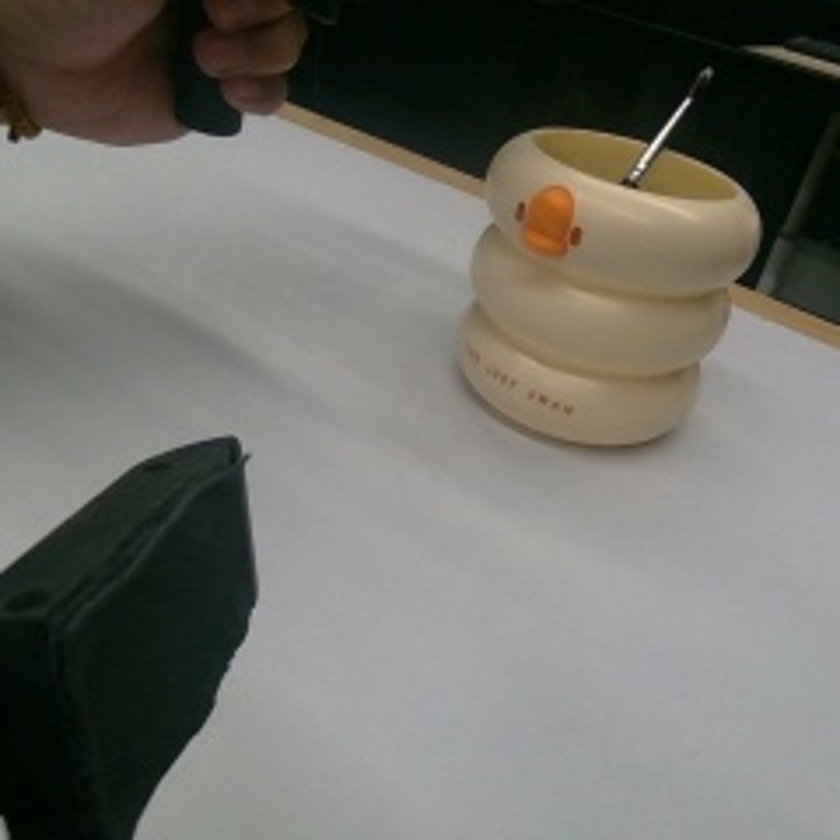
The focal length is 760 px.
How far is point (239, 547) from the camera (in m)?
0.088
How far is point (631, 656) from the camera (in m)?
0.215
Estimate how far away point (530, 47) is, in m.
1.565
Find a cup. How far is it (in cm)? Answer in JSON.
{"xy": [607, 260], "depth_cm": 24.9}
